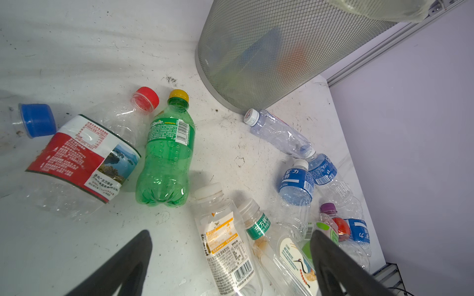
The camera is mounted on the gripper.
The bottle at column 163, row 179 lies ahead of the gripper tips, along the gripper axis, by 9.3 cm.
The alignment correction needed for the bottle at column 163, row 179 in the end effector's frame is 7.6 cm left and 2.9 cm down.
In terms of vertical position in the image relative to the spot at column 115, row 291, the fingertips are further up.
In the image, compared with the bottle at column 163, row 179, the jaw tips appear lower.
